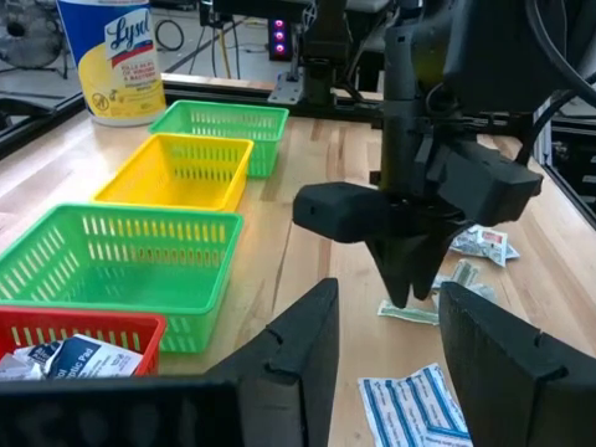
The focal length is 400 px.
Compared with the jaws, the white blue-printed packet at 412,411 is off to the right.
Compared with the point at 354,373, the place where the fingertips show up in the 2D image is higher.
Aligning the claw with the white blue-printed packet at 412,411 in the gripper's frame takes 2.7 cm right and 15.2 cm down.
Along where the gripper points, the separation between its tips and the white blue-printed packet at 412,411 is 11.3 cm.
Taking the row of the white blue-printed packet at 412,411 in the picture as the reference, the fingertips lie above it.
